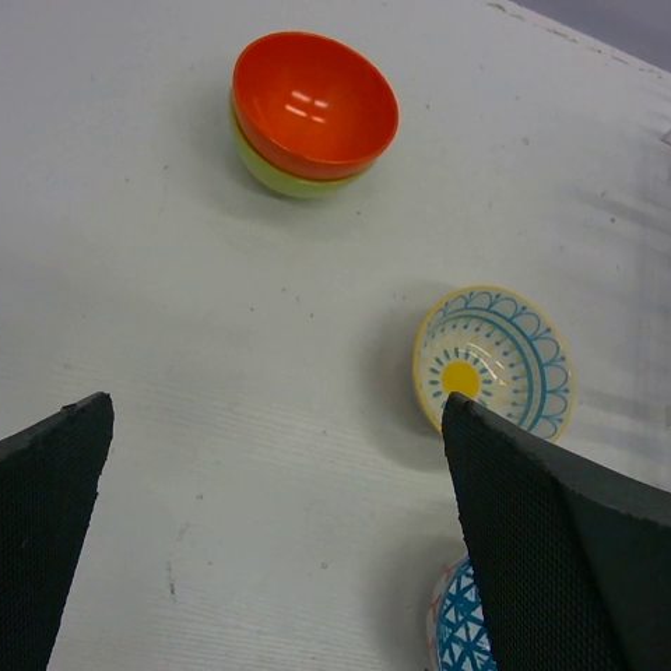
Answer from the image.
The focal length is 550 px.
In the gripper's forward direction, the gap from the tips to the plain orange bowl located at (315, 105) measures 12.0 in.
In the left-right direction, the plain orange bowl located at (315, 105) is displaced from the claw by 0.8 in right.
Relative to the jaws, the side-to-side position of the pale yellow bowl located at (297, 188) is 0.3 in right.
